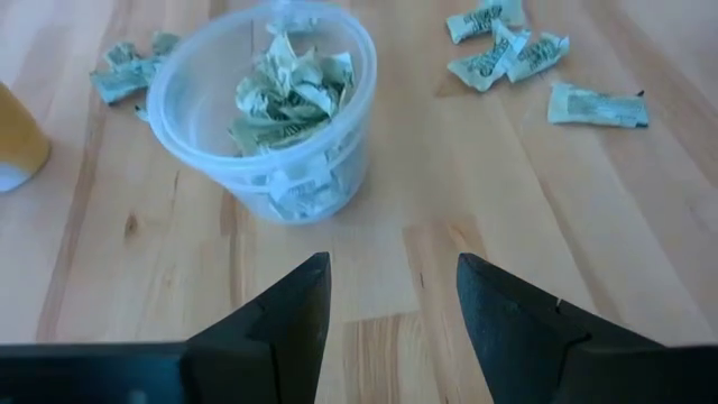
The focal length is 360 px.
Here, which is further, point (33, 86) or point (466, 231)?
point (33, 86)

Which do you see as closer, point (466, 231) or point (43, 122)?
point (466, 231)

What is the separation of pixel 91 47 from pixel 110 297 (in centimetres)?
25.4

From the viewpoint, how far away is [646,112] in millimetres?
229

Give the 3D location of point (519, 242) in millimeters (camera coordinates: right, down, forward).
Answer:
(88, 21, 202)

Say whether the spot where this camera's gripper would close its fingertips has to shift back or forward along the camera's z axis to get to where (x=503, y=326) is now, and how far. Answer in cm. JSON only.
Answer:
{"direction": "back", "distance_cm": 3.1}

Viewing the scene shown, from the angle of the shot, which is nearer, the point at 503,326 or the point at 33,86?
the point at 503,326

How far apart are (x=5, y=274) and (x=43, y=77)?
0.189 meters

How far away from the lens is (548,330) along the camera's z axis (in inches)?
2.47

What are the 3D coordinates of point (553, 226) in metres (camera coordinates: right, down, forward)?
(0.108, 0.012, 0.204)

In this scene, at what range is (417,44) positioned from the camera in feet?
0.937

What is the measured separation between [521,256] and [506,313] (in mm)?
134

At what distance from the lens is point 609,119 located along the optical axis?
22.9 cm

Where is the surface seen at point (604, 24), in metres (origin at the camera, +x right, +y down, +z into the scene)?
(0.185, -0.138, 0.274)

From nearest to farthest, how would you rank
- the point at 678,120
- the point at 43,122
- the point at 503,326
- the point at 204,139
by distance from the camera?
the point at 503,326
the point at 204,139
the point at 678,120
the point at 43,122

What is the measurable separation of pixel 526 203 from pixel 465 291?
134 mm

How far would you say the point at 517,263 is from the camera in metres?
0.196

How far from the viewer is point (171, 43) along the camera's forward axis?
309 millimetres

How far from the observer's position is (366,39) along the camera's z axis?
0.546 ft

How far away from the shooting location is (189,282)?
21.2cm

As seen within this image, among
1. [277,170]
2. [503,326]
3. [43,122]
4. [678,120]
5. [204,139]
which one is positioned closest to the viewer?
[503,326]

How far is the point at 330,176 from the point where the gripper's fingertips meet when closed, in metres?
0.082

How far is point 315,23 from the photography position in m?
0.186

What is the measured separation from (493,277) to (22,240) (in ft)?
0.976

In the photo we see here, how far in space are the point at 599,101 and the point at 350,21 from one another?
0.555 feet

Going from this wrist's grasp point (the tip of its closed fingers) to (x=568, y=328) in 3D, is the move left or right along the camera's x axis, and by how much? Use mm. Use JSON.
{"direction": "right", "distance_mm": 26}

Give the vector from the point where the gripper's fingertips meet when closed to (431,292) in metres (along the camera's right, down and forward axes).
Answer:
(0.027, 0.027, 0.085)
